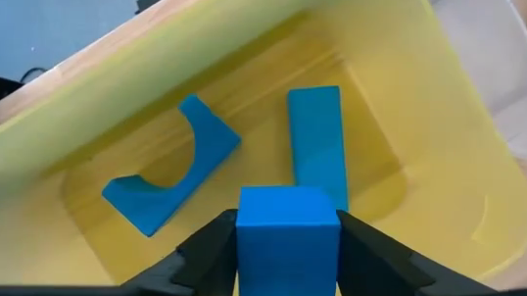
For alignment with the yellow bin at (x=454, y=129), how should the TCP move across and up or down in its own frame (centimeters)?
6.3 cm right, then 2.9 cm up.
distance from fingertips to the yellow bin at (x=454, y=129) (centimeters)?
7.2 cm.
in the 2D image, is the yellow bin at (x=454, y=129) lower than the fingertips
No.
